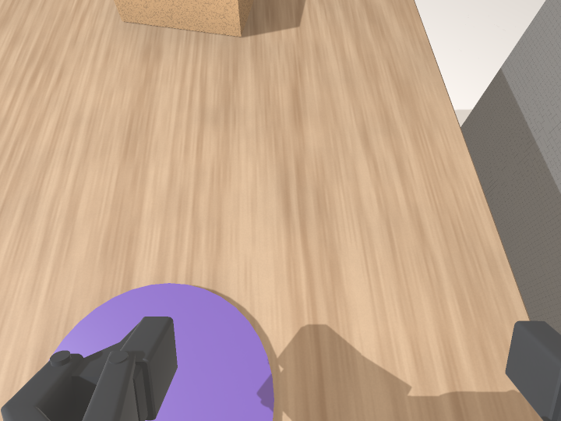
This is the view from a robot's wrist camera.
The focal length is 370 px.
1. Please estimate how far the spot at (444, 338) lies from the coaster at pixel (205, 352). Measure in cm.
About 10.8 cm apart.
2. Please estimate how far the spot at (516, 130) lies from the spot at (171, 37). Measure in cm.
About 65.1 cm apart.
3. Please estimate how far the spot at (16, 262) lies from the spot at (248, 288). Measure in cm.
About 11.5 cm apart.
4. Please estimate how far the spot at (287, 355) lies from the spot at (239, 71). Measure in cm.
About 18.0 cm apart.
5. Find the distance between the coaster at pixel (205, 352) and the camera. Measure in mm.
158 mm.
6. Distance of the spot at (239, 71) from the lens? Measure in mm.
Roughly 245 mm from the viewpoint.
